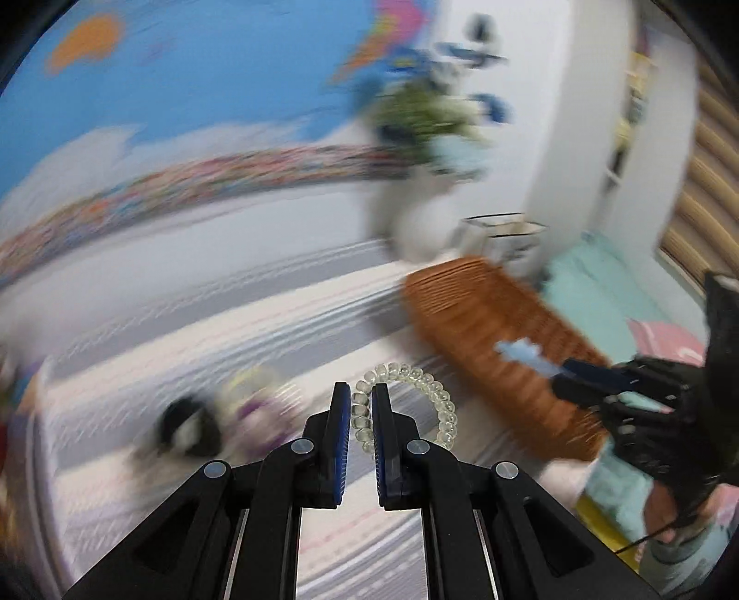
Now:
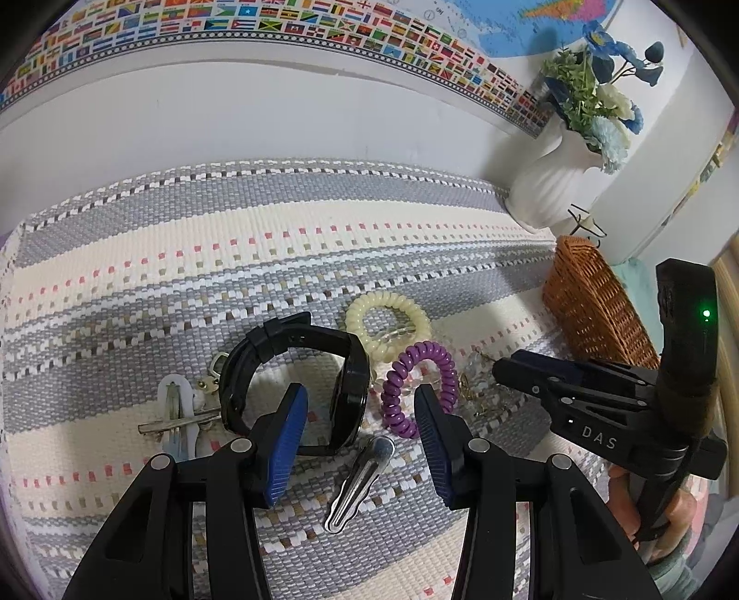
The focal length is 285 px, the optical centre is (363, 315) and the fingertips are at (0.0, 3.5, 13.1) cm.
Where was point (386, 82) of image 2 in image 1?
[239, 210]
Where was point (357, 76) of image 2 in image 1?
[216, 216]
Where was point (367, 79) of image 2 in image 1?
[223, 214]
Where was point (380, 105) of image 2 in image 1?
[243, 227]
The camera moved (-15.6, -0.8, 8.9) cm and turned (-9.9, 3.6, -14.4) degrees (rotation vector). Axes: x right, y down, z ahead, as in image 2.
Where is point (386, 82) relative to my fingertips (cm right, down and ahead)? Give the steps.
Match in image 1: (239, 210)
Lens distortion: too large to triangulate
Depth ≈ 20.3 cm
Right of the camera ≈ 2.2 cm
Down from the camera ≈ -22.1 cm
From the fingertips = (right, down, depth) − fingertips = (2.2, -22.1, 20.3) − (0.0, 3.5, 13.1) = (2.2, -25.6, 7.2) cm
If I closed now, would that point be between the fingertips? no
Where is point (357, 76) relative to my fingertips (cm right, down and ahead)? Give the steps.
Match in image 1: (216, 216)
Lens distortion: too large to triangulate
Depth ≈ 18.9 cm
Right of the camera ≈ -0.5 cm
Down from the camera ≈ -21.4 cm
From the fingertips = (right, down, depth) − fingertips = (-0.5, -21.4, 18.9) − (0.0, 3.5, 13.1) = (-0.5, -24.9, 5.8) cm
If I closed now, would that point be between the fingertips? no
